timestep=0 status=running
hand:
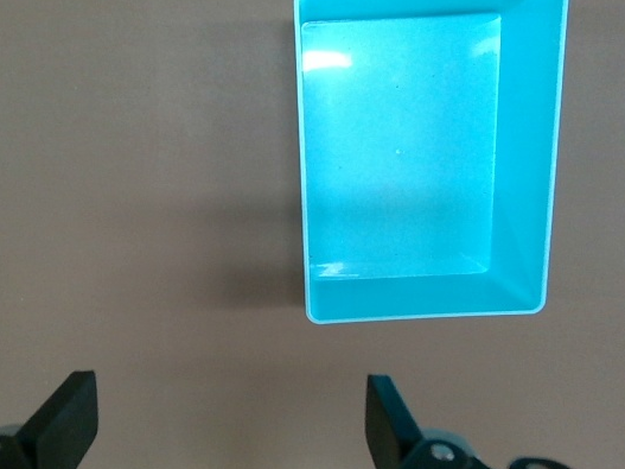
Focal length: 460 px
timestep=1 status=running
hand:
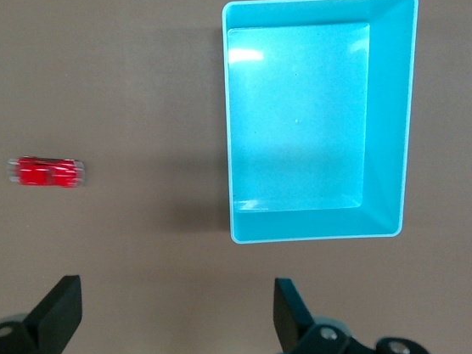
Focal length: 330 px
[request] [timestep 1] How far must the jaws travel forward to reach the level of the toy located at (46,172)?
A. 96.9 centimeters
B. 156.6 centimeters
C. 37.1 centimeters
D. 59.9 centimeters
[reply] C. 37.1 centimeters
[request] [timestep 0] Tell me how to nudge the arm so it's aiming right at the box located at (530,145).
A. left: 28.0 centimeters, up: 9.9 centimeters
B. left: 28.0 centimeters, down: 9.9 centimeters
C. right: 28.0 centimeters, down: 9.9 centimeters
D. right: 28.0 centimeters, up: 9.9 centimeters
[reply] D. right: 28.0 centimeters, up: 9.9 centimeters
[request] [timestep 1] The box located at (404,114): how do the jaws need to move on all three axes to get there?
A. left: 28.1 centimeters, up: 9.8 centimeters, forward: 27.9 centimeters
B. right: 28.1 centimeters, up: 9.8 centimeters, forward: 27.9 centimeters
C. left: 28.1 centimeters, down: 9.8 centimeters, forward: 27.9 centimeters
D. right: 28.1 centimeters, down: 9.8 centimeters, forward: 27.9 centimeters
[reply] B. right: 28.1 centimeters, up: 9.8 centimeters, forward: 27.9 centimeters
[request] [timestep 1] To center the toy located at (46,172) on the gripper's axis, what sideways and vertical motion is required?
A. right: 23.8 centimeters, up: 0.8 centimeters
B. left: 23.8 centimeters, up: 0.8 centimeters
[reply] B. left: 23.8 centimeters, up: 0.8 centimeters
